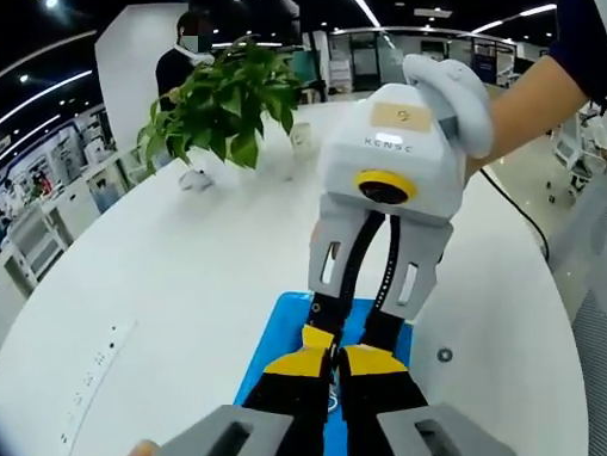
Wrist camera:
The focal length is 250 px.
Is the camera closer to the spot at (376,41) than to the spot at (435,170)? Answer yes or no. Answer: no
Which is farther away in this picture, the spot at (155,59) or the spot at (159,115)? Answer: That would be the spot at (155,59).
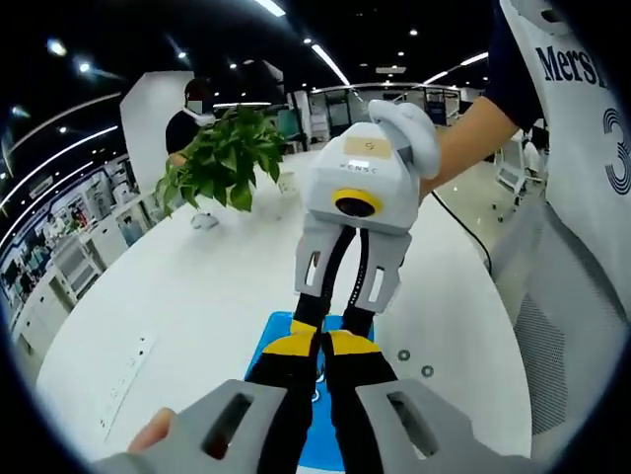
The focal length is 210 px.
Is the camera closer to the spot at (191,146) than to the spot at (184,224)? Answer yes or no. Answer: yes
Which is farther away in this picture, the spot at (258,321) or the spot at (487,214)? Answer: That would be the spot at (487,214).
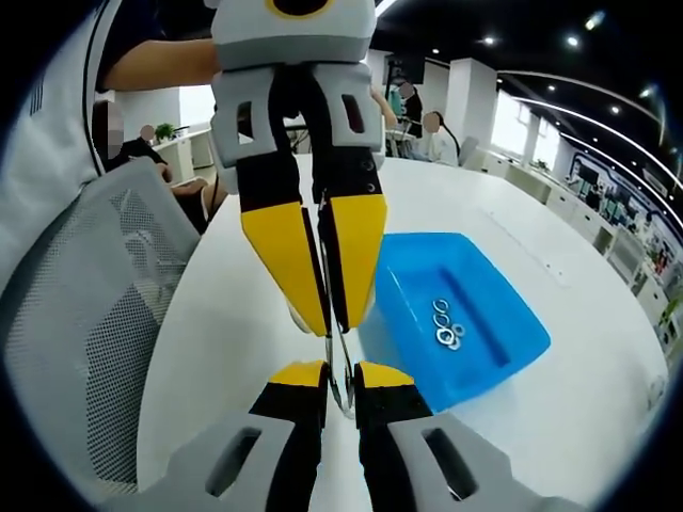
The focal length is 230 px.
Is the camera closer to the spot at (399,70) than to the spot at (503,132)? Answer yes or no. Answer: yes
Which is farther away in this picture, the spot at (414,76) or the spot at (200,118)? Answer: That would be the spot at (200,118).
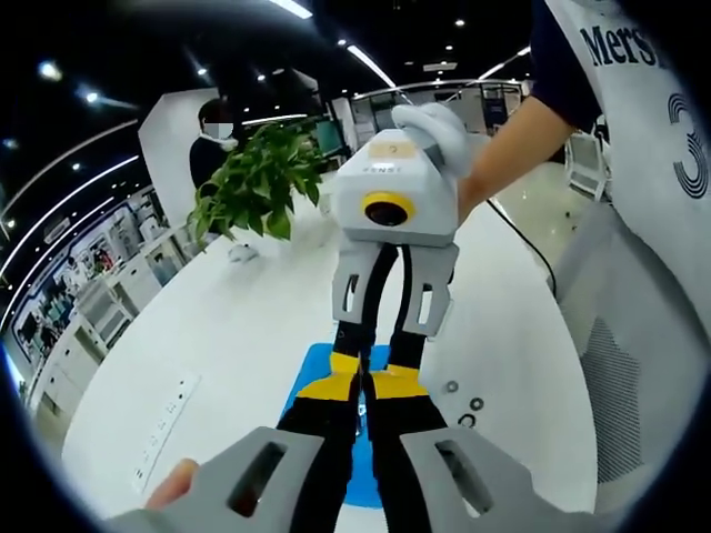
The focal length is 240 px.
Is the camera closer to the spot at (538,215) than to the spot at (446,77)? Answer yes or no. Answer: yes
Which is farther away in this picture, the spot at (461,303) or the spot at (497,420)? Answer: That would be the spot at (461,303).
